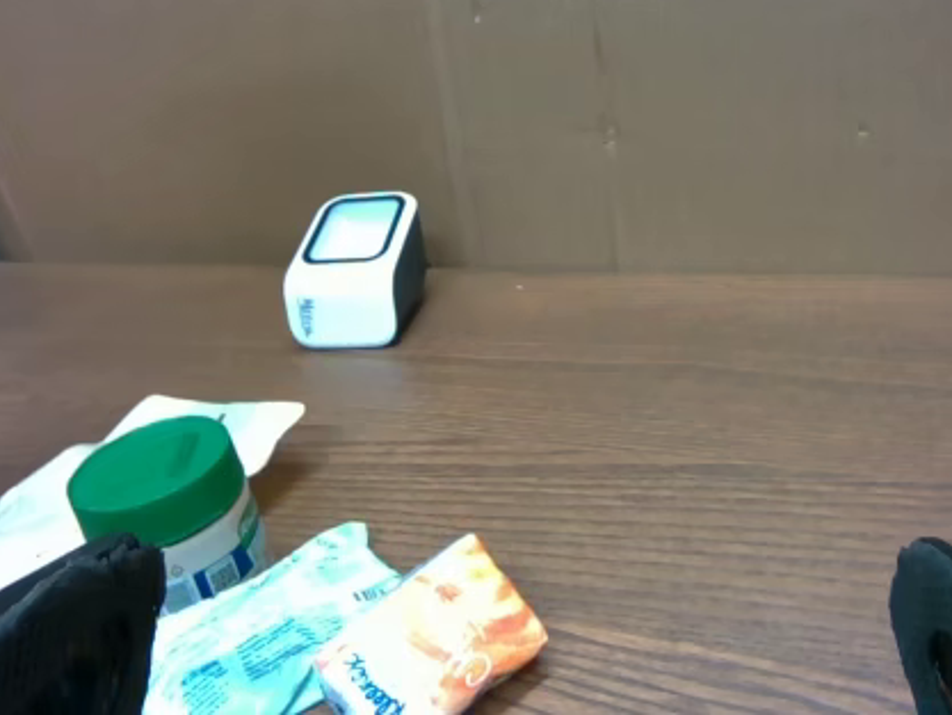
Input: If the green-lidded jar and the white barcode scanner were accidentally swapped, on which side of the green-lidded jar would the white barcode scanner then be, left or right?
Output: left
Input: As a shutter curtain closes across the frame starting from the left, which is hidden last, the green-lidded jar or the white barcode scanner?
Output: the white barcode scanner
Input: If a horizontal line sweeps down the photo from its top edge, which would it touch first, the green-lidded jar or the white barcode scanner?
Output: the white barcode scanner
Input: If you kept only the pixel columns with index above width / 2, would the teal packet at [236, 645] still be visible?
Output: no
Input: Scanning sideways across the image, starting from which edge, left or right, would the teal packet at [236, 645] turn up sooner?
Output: left
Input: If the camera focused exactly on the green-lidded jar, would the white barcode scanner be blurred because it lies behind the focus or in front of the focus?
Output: behind the focus
